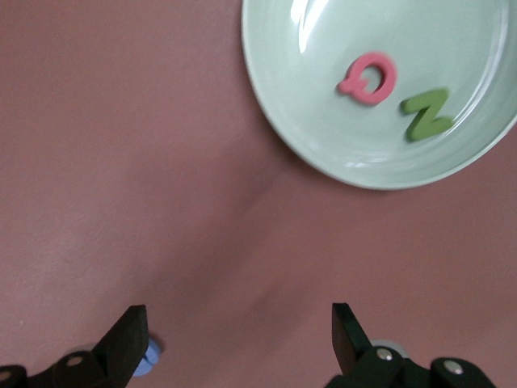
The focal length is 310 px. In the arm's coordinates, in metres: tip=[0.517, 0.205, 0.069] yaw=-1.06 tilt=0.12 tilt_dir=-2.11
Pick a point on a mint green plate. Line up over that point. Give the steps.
Mint green plate: pixel (456, 44)
Where the gripper would land: (238, 252)
Gap right in the picture ≈ 0.153 m
Gap up in the picture ≈ 0.146 m
Picture right, in the arm's axes = (cos(yaw), sin(yaw)) = (cos(-1.06), sin(-1.06)) = (0.489, -0.872)
Picture up, in the arm's axes = (-sin(yaw), cos(yaw)) = (0.872, 0.489)
Move = gap right × picture right + gap up × picture up = 0.153 × (0.489, -0.872) + 0.146 × (0.872, 0.489) = (0.202, -0.062) m
New position = tip + move = (0.517, 0.205) + (0.202, -0.062) = (0.719, 0.143) m
Length of the move = √(0.202² + (-0.062)²) = 0.211 m
Lined up before moving (within 0.02 m)? 0.211 ≥ 0.02, so no
